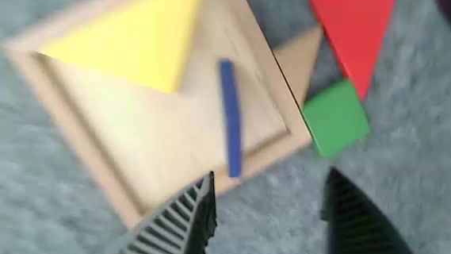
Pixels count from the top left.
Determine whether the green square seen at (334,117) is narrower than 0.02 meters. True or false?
False.

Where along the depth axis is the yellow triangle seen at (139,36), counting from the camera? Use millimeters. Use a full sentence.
The estimated depth of the yellow triangle seen at (139,36) from the camera is 190 millimeters.

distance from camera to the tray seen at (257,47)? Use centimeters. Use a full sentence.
From where the picture was taken, the tray seen at (257,47) is about 20.8 centimeters away.

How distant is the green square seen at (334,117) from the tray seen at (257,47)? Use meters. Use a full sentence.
The segment joining the tray seen at (257,47) and the green square seen at (334,117) has a length of 0.063 meters.

